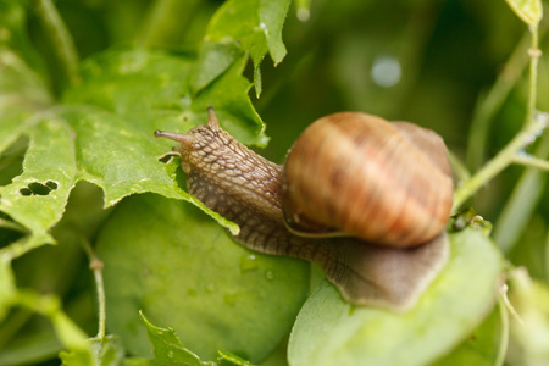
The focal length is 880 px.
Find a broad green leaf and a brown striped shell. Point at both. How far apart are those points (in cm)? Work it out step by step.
Broad green leaf: pixel (195, 282), depth ~ 21.6 cm
Brown striped shell: pixel (369, 181), depth ~ 18.6 cm
Gap across the image ~ 4.6 cm
Depth gap = 21.6 - 18.6 = 3.0 cm
Distance = sqrt(gap across the image**2 + depth gap**2) = sqrt(4.6**2 + 3.0**2) = 5.5 cm
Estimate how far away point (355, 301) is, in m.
0.192
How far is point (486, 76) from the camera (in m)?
0.297
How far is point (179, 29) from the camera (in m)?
0.267
